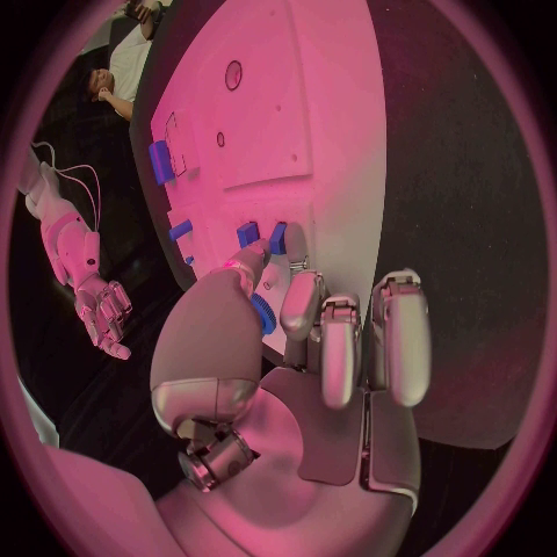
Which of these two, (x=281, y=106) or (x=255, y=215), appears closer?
(x=281, y=106)

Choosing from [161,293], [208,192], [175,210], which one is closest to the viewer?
[208,192]

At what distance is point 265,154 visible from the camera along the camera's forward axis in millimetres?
110

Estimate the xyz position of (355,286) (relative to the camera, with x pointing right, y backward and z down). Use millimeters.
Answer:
(64, -124, 5)

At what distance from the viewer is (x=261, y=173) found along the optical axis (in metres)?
0.120

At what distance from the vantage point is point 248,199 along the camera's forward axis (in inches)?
5.76

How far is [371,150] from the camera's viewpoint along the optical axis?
7.4 centimetres

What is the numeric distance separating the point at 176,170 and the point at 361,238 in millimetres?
234

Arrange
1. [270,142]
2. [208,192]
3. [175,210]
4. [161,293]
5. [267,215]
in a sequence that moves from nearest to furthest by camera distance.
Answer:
1. [270,142]
2. [267,215]
3. [208,192]
4. [175,210]
5. [161,293]

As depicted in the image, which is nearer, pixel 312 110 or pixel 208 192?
pixel 312 110

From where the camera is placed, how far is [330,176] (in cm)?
9.7

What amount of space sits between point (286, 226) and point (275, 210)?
15 mm

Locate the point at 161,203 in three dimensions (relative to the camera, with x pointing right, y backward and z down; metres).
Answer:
(-0.318, -0.334, -0.160)

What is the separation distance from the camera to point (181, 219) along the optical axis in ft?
0.801

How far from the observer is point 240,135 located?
11.3 centimetres

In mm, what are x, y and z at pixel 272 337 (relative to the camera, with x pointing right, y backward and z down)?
(-14, -256, 79)

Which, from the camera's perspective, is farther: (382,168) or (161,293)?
(161,293)

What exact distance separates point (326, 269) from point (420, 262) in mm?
78

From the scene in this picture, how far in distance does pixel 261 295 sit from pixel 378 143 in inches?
7.25

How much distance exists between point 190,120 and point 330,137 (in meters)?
0.168

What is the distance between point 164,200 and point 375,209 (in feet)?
1.421

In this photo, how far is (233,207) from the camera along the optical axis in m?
0.155

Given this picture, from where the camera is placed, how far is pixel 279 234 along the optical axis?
0.400 ft
